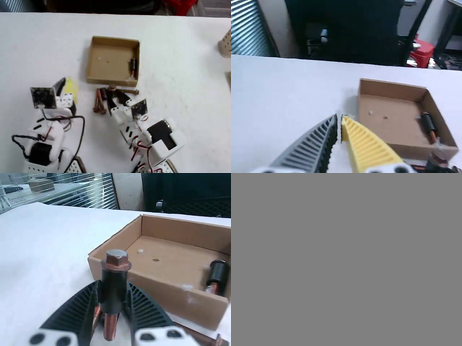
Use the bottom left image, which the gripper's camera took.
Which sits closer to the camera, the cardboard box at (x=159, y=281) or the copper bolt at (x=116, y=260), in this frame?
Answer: Of the cardboard box at (x=159, y=281) and the copper bolt at (x=116, y=260), the shallower in depth is the copper bolt.
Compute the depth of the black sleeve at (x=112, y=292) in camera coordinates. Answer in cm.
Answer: The camera sees the black sleeve at (x=112, y=292) at a depth of 11.8 cm.
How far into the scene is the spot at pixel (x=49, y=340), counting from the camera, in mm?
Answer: The z-distance from the camera to the spot at pixel (x=49, y=340) is 72 mm.
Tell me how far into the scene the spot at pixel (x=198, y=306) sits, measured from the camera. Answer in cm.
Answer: The spot at pixel (x=198, y=306) sits 15.6 cm from the camera.
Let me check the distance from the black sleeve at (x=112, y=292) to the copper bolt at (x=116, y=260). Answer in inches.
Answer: In the real scene, the black sleeve at (x=112, y=292) and the copper bolt at (x=116, y=260) are separated by 1.0 in, point to point.
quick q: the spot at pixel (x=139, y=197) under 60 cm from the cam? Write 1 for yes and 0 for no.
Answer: 0
